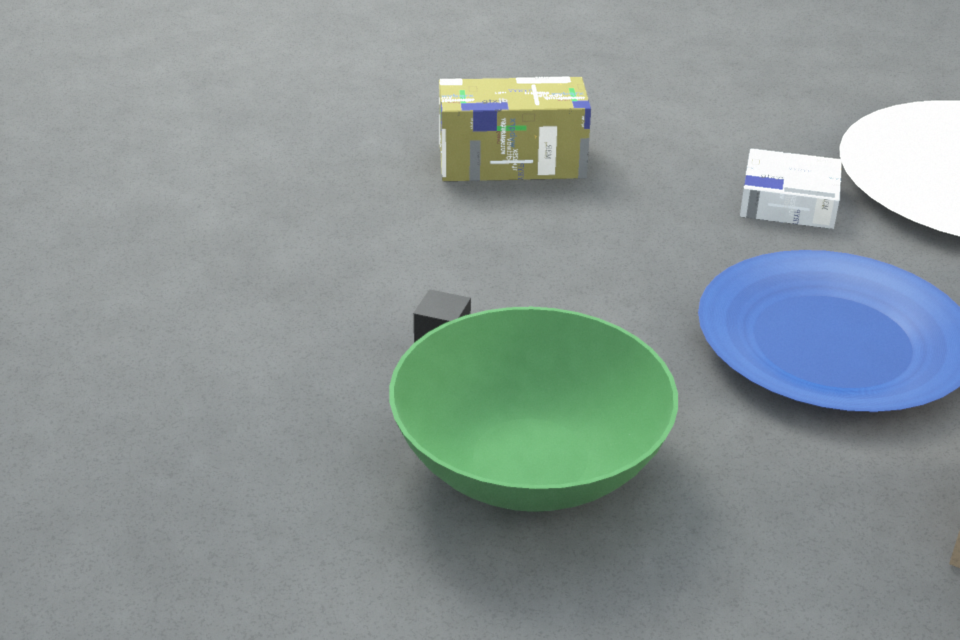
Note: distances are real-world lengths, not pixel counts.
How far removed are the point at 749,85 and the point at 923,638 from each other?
2.370 feet

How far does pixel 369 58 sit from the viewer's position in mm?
1384

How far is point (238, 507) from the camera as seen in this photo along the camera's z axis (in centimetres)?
83.4

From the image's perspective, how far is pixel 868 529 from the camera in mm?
823

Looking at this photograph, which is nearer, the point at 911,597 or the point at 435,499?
the point at 911,597

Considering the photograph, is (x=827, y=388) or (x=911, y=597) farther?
(x=827, y=388)

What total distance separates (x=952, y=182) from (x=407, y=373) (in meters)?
0.583

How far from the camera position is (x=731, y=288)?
1.014 meters

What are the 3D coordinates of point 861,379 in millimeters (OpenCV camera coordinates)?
(273, 43, 940)

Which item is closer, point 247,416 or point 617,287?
point 247,416

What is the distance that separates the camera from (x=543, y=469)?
0.860 metres

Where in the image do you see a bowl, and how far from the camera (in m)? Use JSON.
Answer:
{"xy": [533, 406], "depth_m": 0.909}

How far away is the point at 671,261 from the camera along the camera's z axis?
3.513 ft

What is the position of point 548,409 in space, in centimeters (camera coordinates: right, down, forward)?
(4.7, 6.2, 90.7)

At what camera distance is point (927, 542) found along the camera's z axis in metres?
0.814

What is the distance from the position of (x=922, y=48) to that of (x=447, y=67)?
0.514 m

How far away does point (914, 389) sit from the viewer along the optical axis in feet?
3.010

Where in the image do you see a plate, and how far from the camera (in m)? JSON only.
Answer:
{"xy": [834, 330], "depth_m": 0.988}

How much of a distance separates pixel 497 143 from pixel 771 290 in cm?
28.1
